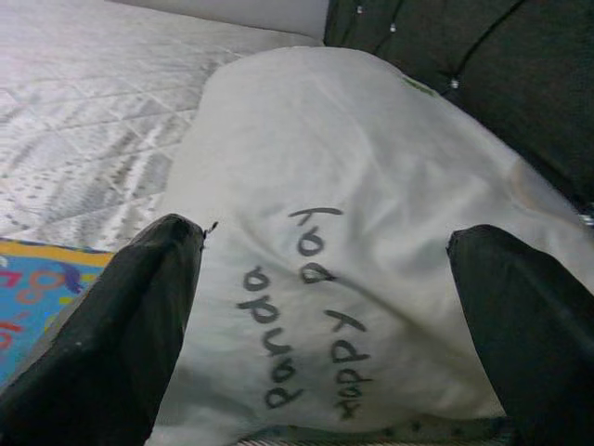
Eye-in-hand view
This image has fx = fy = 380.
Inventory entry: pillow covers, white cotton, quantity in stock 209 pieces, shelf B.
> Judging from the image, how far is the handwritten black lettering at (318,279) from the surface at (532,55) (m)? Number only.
0.296
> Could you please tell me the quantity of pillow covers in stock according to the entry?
209 pieces
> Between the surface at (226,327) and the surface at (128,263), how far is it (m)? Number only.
0.162
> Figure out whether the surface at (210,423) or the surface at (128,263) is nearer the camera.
surface at (128,263)
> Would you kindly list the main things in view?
White pillow, quilted mattress, colourful blue item, dark padded surface, gripper fingers.
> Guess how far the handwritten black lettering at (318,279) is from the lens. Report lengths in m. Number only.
0.220
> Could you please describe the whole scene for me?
A white pillow-like cushion with dark handwriting on it lies on a pale quilted surface that looks like a mattress. A dark padded panel with buttons is behind it on the right, and part of a colourful blue item with a yellow edge shows on the left. Two dark gripper fingers reach in from the lower left and right.
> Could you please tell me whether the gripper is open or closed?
The gripper is open.
